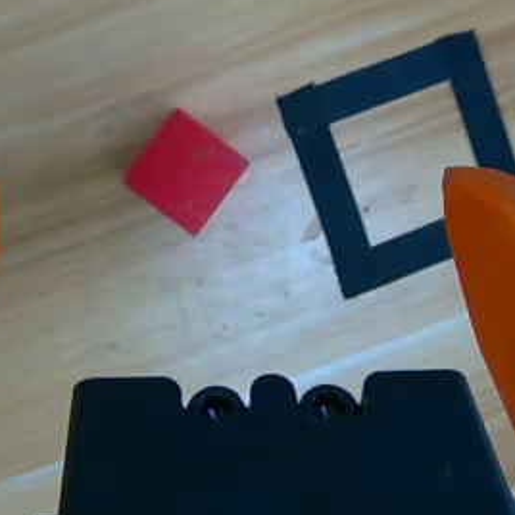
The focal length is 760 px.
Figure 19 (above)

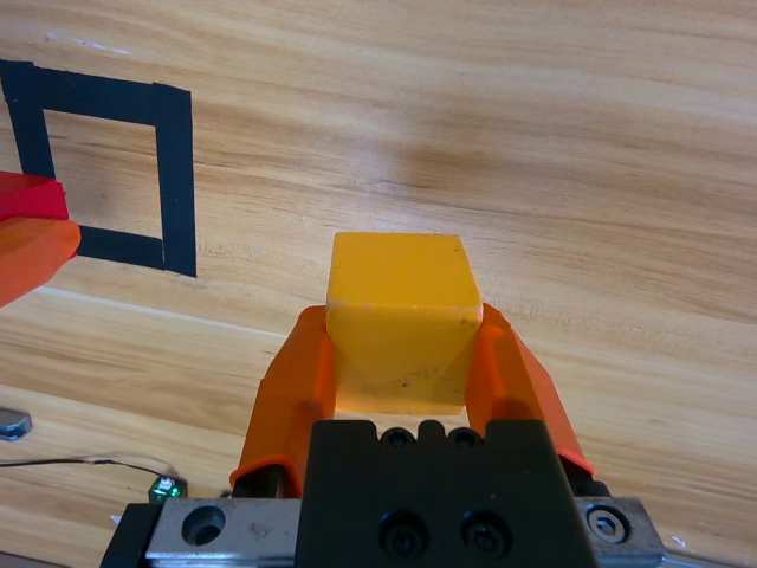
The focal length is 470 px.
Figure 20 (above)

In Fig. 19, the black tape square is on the right.
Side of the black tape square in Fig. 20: left.
